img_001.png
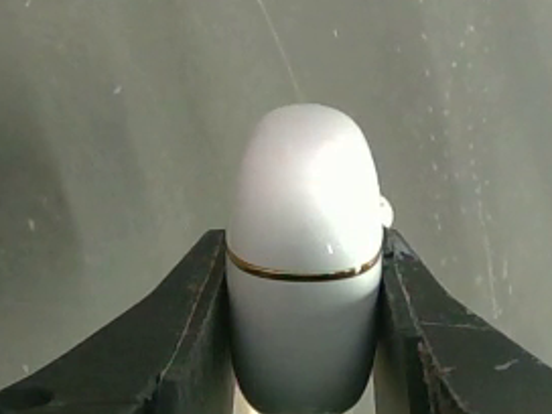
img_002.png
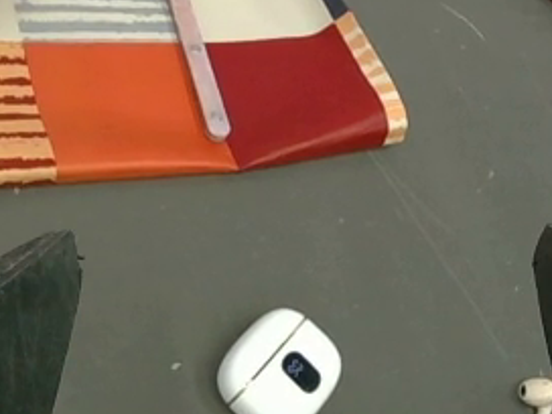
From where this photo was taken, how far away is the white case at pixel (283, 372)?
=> 13.3 in
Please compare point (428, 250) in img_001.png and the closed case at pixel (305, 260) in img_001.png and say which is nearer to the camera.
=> The closed case at pixel (305, 260) in img_001.png
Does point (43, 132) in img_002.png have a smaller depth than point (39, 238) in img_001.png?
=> No
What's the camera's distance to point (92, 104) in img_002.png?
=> 15.5 in
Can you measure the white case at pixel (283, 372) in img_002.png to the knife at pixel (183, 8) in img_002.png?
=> 8.6 in
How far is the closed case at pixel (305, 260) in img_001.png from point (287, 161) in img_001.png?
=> 0.6 in
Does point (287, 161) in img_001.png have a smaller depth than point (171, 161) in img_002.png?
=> Yes
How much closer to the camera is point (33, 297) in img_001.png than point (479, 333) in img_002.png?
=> 10.1 in
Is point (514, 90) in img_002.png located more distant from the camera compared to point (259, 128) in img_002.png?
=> Yes
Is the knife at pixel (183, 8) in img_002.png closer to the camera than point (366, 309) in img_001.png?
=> No
